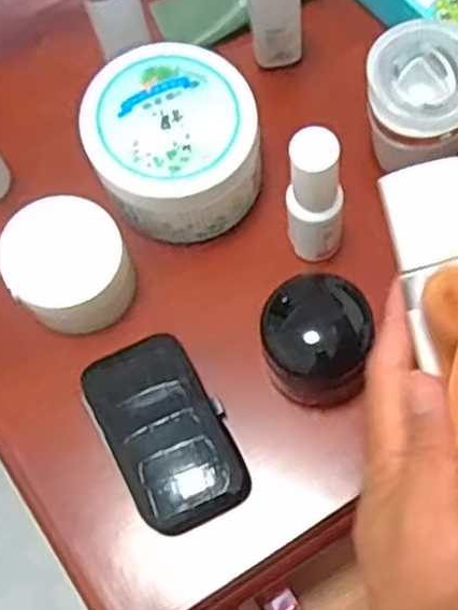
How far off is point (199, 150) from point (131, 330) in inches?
4.41

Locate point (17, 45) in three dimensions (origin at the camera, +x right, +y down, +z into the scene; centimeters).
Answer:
(-13.6, -16.6, 55.9)

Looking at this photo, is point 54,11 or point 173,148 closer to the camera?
point 173,148

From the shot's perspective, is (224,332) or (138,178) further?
(224,332)

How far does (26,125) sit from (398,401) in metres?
0.337

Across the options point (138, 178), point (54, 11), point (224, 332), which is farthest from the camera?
point (54, 11)

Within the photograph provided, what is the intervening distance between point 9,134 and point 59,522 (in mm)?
255

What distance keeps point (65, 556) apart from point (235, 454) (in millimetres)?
113

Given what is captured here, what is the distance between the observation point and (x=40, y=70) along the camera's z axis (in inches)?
21.85

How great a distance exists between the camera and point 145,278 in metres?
0.479

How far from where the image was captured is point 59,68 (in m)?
0.557

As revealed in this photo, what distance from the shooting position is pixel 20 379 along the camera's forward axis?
441mm

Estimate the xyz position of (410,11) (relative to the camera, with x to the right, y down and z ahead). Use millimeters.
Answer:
(116, -181, 496)

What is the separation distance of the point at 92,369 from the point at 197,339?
0.234ft

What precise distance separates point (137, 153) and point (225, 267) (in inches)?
3.48

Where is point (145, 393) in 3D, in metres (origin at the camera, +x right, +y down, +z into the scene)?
(-0.045, 0.050, 0.421)

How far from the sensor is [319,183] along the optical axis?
41.4cm

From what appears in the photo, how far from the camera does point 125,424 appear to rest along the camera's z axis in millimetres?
416

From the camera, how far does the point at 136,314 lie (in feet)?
1.546

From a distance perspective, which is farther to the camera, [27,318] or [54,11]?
[54,11]

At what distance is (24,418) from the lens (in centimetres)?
43.7

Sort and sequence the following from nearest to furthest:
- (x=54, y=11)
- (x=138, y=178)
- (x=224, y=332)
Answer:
(x=138, y=178) < (x=224, y=332) < (x=54, y=11)

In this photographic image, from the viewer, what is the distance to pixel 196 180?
43.1 cm
